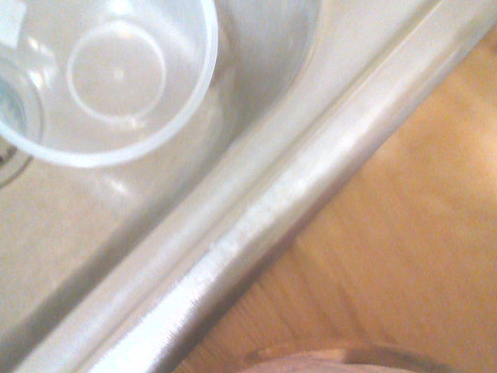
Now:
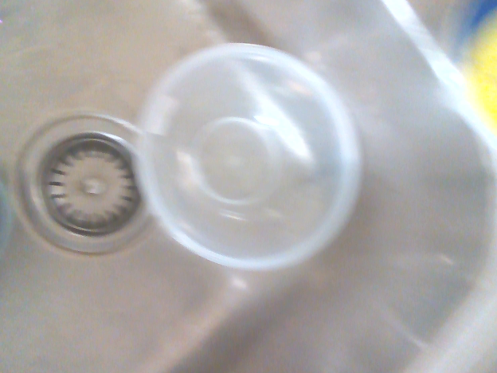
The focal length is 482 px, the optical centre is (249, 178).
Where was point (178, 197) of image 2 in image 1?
[52, 119]
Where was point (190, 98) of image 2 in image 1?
[48, 7]
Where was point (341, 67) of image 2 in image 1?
out of view
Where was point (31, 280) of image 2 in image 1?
out of view
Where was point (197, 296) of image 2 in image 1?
[95, 229]
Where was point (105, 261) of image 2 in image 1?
out of view
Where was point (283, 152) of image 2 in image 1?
[169, 55]
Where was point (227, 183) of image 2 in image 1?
[114, 101]
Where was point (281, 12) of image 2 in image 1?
out of view
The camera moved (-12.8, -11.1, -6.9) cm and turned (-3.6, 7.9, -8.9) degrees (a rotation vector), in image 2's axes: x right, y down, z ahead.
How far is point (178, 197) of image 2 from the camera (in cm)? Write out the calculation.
Same point in image 1: (52, 119)
Lens distortion: small
Corrected for the turn = (52, 119) rotated by (3.6, -7.9, 8.9) degrees = (-18, 45)
Parallax in x = -18 - 178 = -196 px
Pixels from centre = -18 - 249 = -267 px
Depth = (focal length * move right - pixels from centre * move ahead) / parallax = (482 * (-12.8) - (-267) * (-6.9)) / (-196) = (-6169.6 - 1842.3) / (-196) = -8011.9 / (-196) = 40.9 cm
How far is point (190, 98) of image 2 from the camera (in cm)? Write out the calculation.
Same point in image 1: (48, 7)
Lens distortion: small
Corrected for the turn = (48, 7) rotated by (3.6, -7.9, 8.9) degrees = (-7, -79)
Parallax in x = -7 - 190 = -197 px
Pixels from centre = -7 - 249 = -256 px
Depth = (focal length * move right - pixels from centre * move ahead) / parallax = (482 * (-12.8) - (-256) * (-6.9)) / (-197) = (-6169.6 - 1766.4) / (-197) = -7936 / (-197) = 40.3 cm
